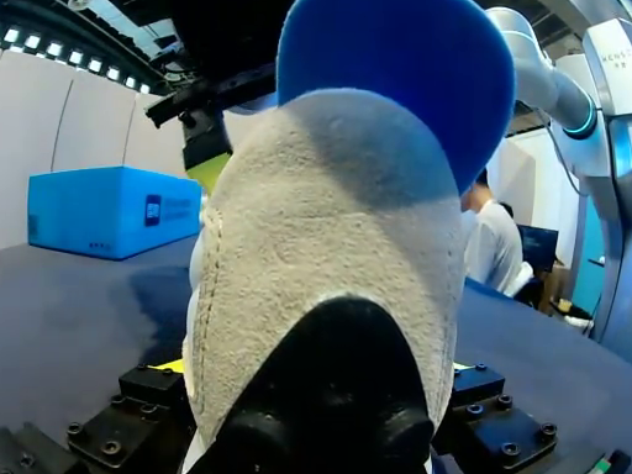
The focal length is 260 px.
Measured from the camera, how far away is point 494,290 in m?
0.387

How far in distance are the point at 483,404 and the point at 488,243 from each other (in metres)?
0.930

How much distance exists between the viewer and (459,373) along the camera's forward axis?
0.068m

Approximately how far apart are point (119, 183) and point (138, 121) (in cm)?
236.0

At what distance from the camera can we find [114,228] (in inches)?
11.84

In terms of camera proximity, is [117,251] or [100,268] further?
[117,251]

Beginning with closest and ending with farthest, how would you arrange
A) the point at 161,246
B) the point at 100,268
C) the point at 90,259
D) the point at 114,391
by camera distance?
the point at 114,391
the point at 100,268
the point at 90,259
the point at 161,246

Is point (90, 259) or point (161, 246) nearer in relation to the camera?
point (90, 259)

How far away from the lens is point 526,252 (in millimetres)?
1808

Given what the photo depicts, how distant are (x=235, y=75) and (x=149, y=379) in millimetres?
145

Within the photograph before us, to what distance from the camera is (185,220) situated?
0.560 m

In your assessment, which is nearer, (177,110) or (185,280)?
(177,110)

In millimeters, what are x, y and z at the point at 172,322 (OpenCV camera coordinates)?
(-115, 67, 178)

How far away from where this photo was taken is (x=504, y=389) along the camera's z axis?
0.121m

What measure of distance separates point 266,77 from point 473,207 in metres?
1.075

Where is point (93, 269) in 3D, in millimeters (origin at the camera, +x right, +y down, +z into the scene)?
(-295, 37, 251)

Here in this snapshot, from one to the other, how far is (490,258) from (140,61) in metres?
6.344

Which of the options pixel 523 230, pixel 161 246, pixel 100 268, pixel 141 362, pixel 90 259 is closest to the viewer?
pixel 141 362

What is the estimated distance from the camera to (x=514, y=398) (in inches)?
4.31

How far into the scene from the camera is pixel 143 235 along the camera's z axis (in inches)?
14.81

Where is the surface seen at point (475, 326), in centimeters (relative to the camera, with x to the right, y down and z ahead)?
(17.5, 9.5, 23.4)

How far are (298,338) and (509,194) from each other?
2.896 meters

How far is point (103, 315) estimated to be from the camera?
157 millimetres
